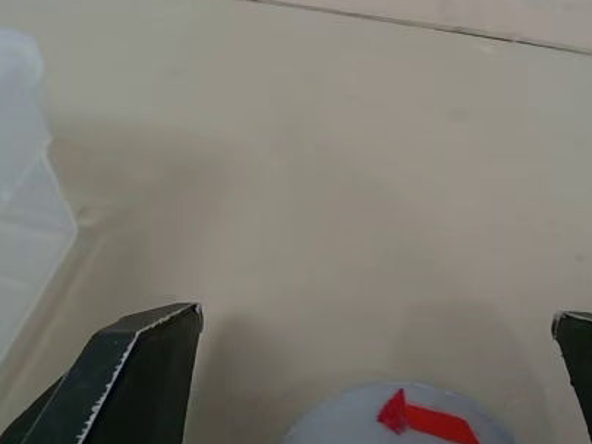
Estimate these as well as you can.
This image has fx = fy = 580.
How far from the camera would you say the spot at pixel column 252, row 13 is? Reply in plain English.

That's 210 mm.

Less than 70 mm between the lens and the spot at pixel column 301, row 337?

Nope

please estimate depth for the spot at pixel column 581, row 361
Reply in plain English.

Roughly 87 mm from the viewpoint.

distance from the spot at pixel column 252, row 13 to the spot at pixel column 581, row 361? Reply in plain English.

Just about 166 mm.

Find the depth of the spot at pixel column 370, row 10. Reply in plain English.

Approximately 203 mm.

